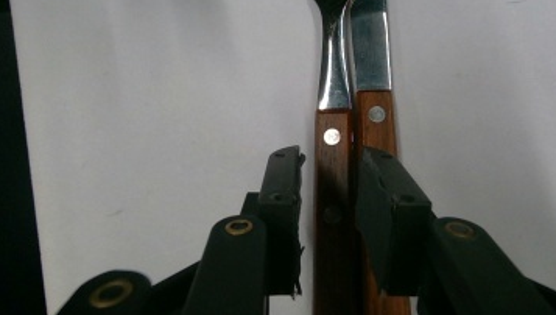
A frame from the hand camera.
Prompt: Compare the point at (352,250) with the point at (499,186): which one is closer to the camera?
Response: the point at (352,250)

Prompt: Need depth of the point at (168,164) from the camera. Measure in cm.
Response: 12.9 cm

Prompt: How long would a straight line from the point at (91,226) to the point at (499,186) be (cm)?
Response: 15.0 cm

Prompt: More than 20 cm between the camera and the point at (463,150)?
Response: no

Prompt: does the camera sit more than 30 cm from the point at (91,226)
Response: no

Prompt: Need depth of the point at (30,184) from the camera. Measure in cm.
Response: 14.0 cm

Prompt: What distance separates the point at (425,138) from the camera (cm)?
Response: 12.3 cm

